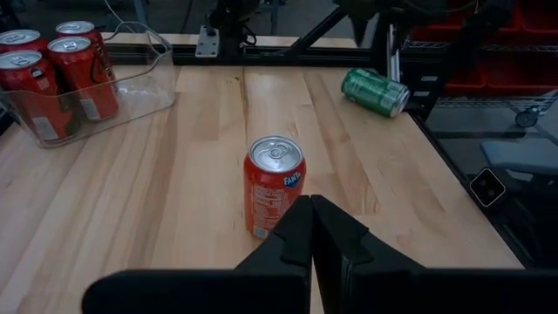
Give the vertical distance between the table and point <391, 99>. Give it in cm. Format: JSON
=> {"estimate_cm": 4.0}
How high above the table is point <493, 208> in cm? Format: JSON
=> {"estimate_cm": 2.0}
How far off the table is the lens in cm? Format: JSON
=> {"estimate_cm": 31.9}
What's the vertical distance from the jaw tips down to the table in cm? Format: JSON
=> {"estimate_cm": 22.9}
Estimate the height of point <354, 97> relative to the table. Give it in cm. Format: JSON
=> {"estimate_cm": 1.6}
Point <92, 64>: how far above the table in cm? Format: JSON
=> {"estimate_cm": 10.1}
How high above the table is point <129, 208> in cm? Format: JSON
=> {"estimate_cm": 0.0}
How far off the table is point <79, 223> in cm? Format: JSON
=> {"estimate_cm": 0.0}
